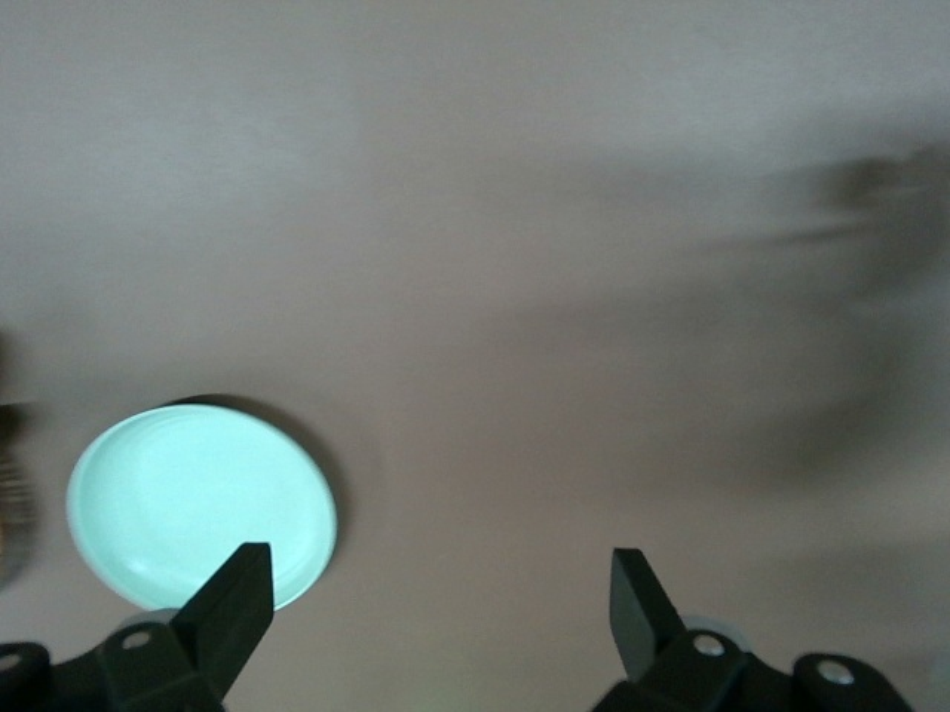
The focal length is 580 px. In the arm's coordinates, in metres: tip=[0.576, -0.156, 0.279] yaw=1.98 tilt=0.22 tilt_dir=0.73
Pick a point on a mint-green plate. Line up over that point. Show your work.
Mint-green plate: at (183, 482)
Where the gripper would land: (439, 335)
Gap right in the image: about -0.210 m
Gap up in the image: about -0.114 m
Image right, in the arm's axes = (cos(yaw), sin(yaw)) = (cos(1.98), sin(1.98)) = (-0.398, 0.917)
Image up, in the arm's axes = (-sin(yaw), cos(yaw)) = (-0.917, -0.398)
Move = gap right * image right + gap up * image up = -0.210 * (-0.398, 0.917) + (-0.114) * (-0.917, -0.398) = (0.188, -0.147) m
Goal = tip + move = (0.576, -0.156) + (0.188, -0.147) = (0.764, -0.303) m
Length of the move = sqrt(0.188^2 + (-0.147)^2) = 0.239 m
Lined up already (within 0.02 m)? 0.239 >= 0.02, so no
